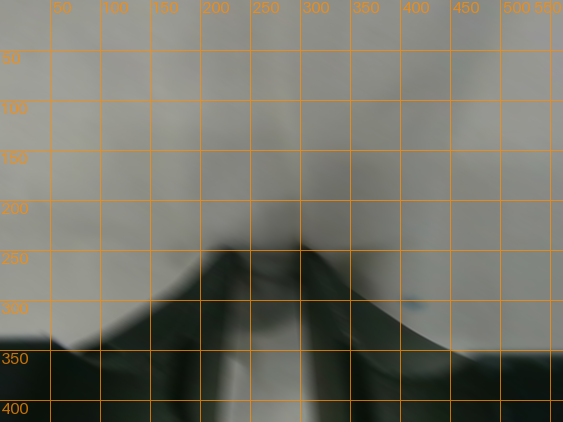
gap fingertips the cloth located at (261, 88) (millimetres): 53
